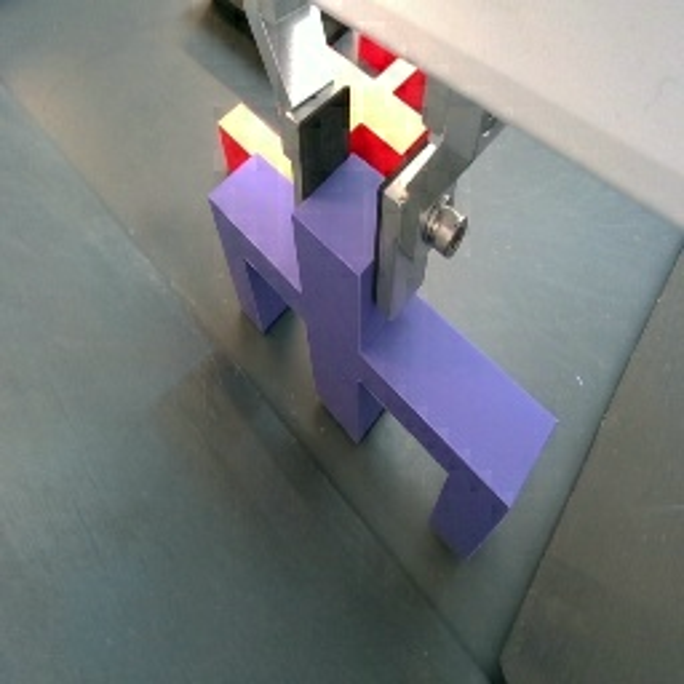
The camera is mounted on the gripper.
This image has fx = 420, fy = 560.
- Determine whether the surface at (84, 228) is positioned farther from the camera than the surface at (199, 217). (yes/no)
- no
- So how much further back is the red block @ (388, 121) than the surface at (124, 300), then? [metres]
- Something like 0.056 m.
- What's the distance to the surface at (81, 46) from the camera position? [metres]
- 0.350 m.
